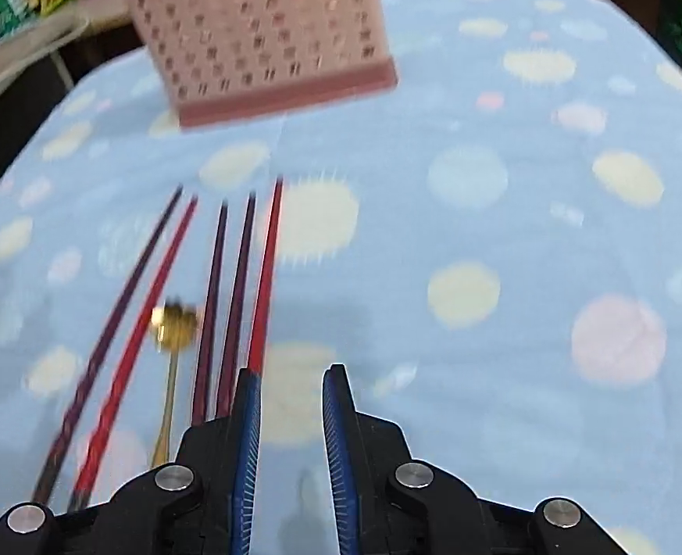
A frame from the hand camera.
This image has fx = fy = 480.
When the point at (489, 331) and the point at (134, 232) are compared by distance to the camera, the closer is the point at (489, 331).
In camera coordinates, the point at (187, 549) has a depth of 0.064 m.
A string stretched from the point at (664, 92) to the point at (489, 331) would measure 0.273 m.
